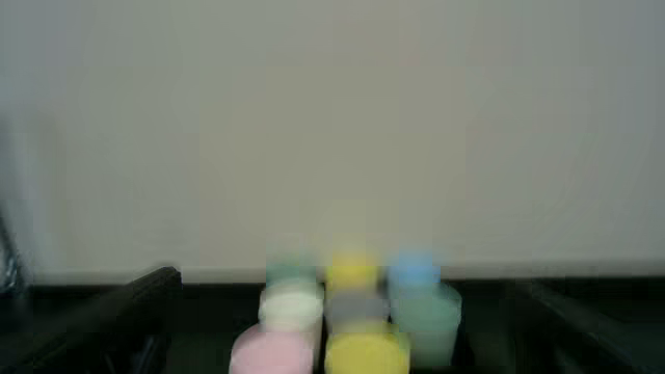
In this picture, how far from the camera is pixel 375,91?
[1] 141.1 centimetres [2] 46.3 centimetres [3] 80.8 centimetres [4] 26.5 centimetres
[2]
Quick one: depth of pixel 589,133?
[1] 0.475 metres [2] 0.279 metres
[1]
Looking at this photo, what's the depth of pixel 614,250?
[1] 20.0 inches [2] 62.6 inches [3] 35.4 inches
[1]
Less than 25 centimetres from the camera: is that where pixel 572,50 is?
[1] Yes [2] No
[2]
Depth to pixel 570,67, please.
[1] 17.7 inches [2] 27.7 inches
[1]
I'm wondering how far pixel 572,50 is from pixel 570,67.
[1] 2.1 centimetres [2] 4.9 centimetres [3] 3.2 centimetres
[1]
